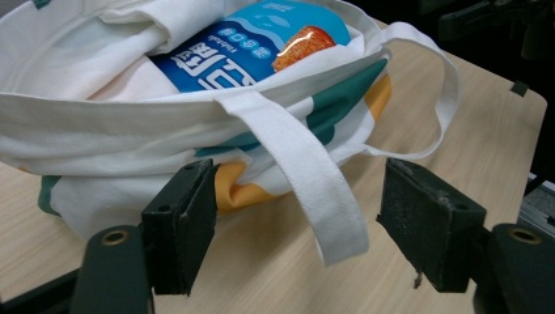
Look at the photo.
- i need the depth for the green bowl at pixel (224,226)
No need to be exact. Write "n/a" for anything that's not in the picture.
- n/a
- Tell me the distance from the camera to the surface at (354,287). No need to be exact.
- 21 centimeters
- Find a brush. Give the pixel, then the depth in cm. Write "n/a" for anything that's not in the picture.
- n/a
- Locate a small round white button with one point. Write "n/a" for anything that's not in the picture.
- n/a
